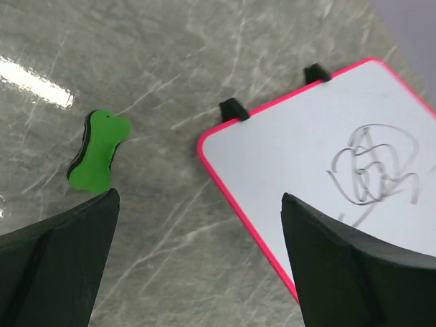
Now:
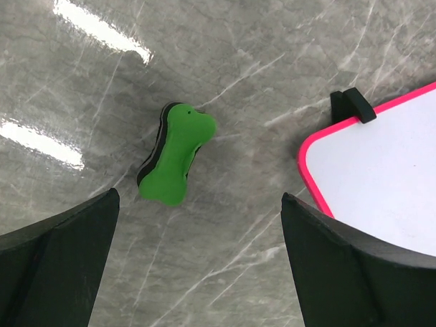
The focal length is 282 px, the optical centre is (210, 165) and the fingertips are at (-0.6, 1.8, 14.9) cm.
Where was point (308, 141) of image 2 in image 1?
[204, 137]
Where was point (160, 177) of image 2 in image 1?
[87, 169]
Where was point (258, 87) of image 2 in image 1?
[162, 99]
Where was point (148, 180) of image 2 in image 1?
[76, 172]
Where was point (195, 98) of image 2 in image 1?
[113, 108]
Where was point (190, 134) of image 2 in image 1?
[109, 133]
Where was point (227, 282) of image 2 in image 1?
[155, 266]
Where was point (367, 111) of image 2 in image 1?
[243, 113]
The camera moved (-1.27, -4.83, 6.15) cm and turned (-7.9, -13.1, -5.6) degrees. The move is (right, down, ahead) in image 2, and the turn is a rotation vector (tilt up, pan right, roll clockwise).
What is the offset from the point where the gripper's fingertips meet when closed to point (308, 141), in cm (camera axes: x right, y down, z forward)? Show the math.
Match in image 1: (204, 137)
Lens distortion: small
With the camera's turn undone = (204, 137) rotated by (7.9, 13.1, 5.6) degrees = (275, 98)
Shift in y = 98 - 141 = -43 px
Pixels from centre = 98 - 165 = -67 px
Depth = (focal length · move down - pixels from centre · move ahead) / shift = (282 · (-4.83) - (-67) · 6.15) / (-43) = (-1362.06 - (-412.05)) / (-43) = -950.01 / (-43) = 22.1 cm
Right of the camera = (x - centre x) · depth / focal length = (308 - 210) · 22.1 / 282 = 7.7 cm
Down from the camera = (y - centre y) · depth / focal length = (141 - 165) · 22.1 / 282 = -1.9 cm
Offset = (right, down, depth) - fingertips = (7.7, -1.9, 22.1) - (-0.6, 1.8, 14.9) = (8.3, -3.7, 7.2) cm
Between the fingers? no
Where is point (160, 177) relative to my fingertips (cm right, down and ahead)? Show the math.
Match in image 1: (87, 169)
Lens distortion: small
With the camera's turn undone = (87, 169) rotated by (7.9, 13.1, 5.6) degrees = (159, 123)
Shift in y = 123 - 177 = -54 px
Pixels from centre = 123 - 165 = -42 px
Depth = (focal length · move down - pixels from centre · move ahead) / shift = (282 · (-4.83) - (-42) · 6.15) / (-54) = (-1362.06 - (-258.3)) / (-54) = -1103.76 / (-54) = 20.4 cm
Right of the camera = (x - centre x) · depth / focal length = (160 - 210) · 20.4 / 282 = -3.6 cm
Down from the camera = (y - centre y) · depth / focal length = (177 - 165) · 20.4 / 282 = 0.9 cm
Offset = (right, down, depth) - fingertips = (-3.6, 0.9, 20.4) - (-0.6, 1.8, 14.9) = (-3.0, -0.9, 5.5) cm
Between the fingers? no
